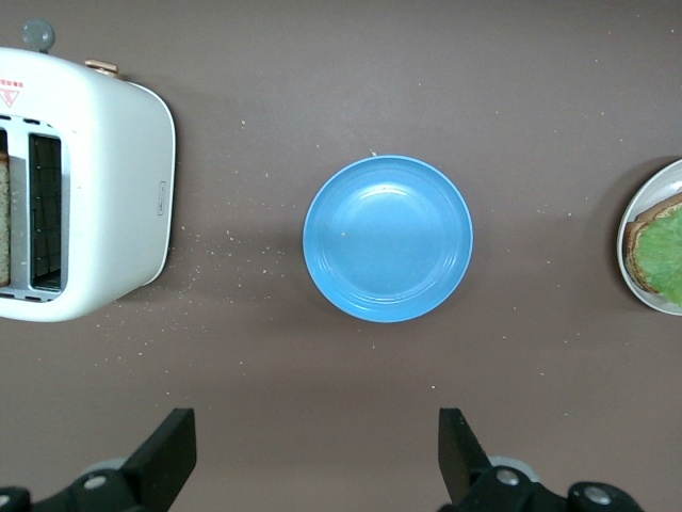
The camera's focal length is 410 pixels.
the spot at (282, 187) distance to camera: 0.490m.
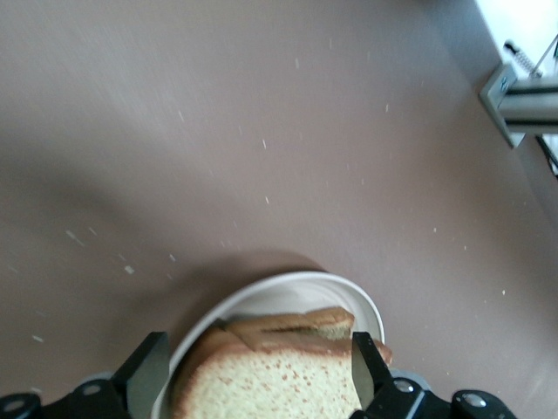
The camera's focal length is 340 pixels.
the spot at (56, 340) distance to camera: 0.205m.
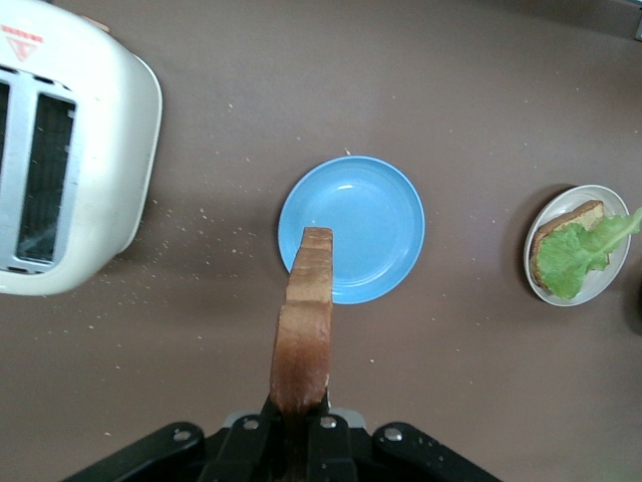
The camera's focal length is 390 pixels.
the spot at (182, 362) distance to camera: 0.521m.
